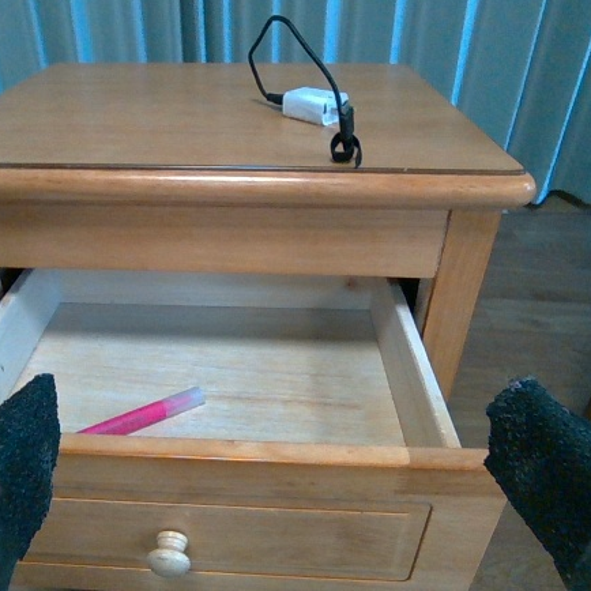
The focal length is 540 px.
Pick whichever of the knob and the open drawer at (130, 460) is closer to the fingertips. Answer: the open drawer
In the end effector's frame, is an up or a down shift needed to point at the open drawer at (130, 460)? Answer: down
